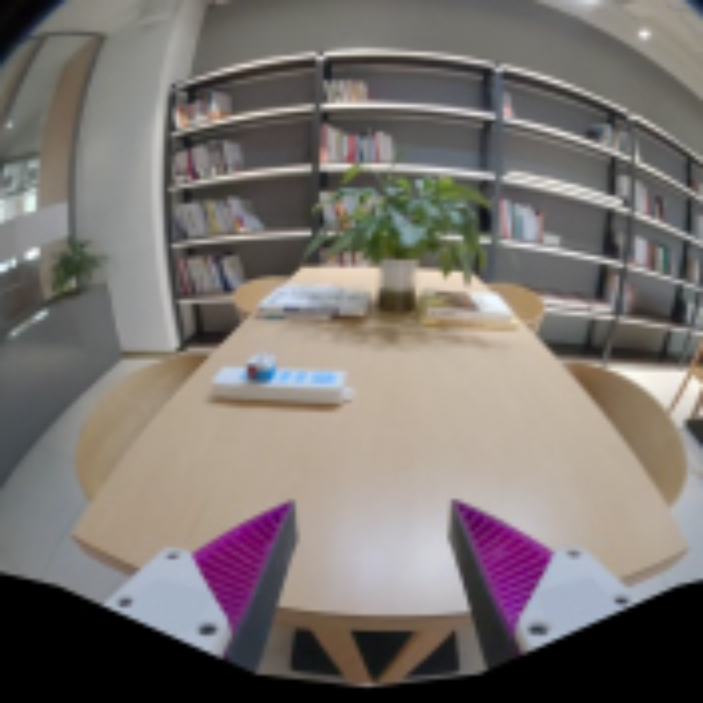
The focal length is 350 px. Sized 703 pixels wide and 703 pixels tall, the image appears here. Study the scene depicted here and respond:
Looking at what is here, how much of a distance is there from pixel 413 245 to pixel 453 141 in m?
1.858

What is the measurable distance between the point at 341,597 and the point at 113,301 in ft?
9.170

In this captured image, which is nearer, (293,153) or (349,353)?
(349,353)

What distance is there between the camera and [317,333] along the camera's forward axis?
733 millimetres

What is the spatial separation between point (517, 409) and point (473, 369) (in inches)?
5.13

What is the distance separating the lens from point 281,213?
7.501ft

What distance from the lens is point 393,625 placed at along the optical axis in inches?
8.59

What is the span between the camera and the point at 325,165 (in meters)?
1.890

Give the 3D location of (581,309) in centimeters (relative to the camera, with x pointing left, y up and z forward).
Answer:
(-156.6, 31.1, 201.4)

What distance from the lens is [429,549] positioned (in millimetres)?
273

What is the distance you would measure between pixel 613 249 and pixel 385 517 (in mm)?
2749

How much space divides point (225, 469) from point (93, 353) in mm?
2469

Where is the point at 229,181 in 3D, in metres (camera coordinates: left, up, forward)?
(0.876, 1.216, 2.176)

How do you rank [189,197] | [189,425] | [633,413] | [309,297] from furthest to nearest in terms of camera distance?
1. [189,197]
2. [309,297]
3. [633,413]
4. [189,425]

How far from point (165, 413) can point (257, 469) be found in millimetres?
200

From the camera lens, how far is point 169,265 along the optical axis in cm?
219.5

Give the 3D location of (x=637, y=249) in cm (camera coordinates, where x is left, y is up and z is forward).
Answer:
(-212.3, 81.2, 186.6)

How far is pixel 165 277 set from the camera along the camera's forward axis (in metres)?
2.190

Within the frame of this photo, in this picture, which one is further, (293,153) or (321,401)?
(293,153)

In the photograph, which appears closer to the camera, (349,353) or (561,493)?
(561,493)

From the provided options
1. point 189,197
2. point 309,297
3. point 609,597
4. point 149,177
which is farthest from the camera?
point 189,197

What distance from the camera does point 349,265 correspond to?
2.197 m

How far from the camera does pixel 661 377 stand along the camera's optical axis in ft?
6.596
